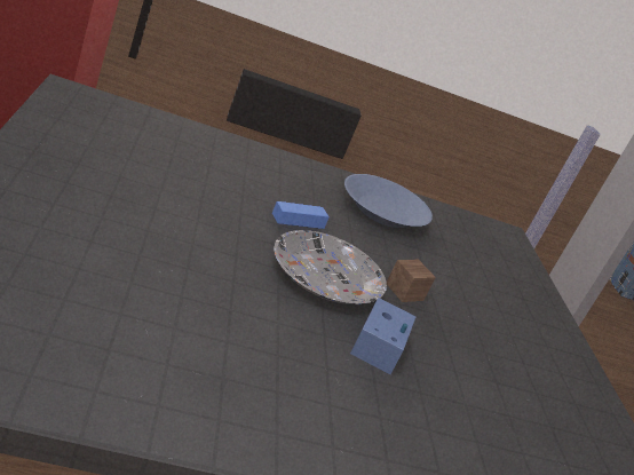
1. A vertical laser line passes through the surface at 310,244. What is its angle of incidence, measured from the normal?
29°
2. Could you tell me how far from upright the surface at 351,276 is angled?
89°
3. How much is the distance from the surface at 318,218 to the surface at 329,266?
9.4 cm
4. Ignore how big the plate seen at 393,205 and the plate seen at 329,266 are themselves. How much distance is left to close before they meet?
10.8 cm
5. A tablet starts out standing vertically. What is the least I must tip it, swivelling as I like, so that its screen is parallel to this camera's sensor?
28°
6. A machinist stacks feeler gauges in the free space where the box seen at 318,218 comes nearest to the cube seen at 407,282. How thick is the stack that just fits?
12.0 cm
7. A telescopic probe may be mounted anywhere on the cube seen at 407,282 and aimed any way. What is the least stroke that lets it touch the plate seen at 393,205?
11.2 cm
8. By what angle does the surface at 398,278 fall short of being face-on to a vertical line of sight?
90°
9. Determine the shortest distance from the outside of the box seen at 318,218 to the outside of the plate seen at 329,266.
3.8 cm
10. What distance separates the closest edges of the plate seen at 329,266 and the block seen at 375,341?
0.9 cm
